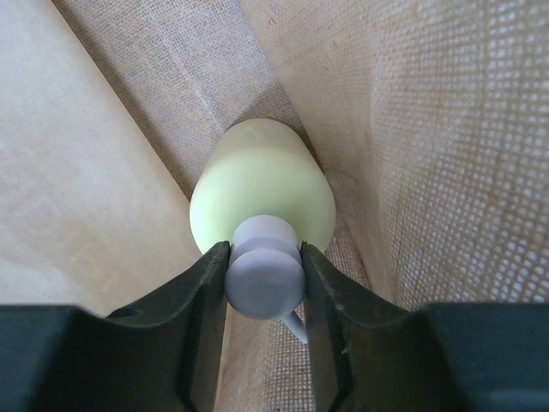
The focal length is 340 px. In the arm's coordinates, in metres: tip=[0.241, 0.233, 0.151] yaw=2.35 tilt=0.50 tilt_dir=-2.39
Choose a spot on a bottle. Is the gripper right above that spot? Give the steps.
Bottle: at (263, 197)
Spot straight below the gripper: (264, 250)
Offset right in the image: about -0.001 m
Offset up in the image: about 0.021 m
Image right, in the arm's axes = (cos(yaw), sin(yaw)) = (cos(2.35), sin(2.35)) = (-0.703, 0.711)
Image up, in the arm's axes = (-sin(yaw), cos(yaw)) = (-0.711, -0.703)
Move = offset right * image right + offset up * image up = -0.001 * (-0.703, 0.711) + 0.021 * (-0.711, -0.703) = (-0.014, -0.015) m
Goal = tip + move = (0.241, 0.233) + (-0.014, -0.015) = (0.227, 0.218) m
Distance to move = sqrt((-0.014)^2 + (-0.015)^2) = 0.021 m
Lined up (within 0.02 m)? 0.021 >= 0.02, so no
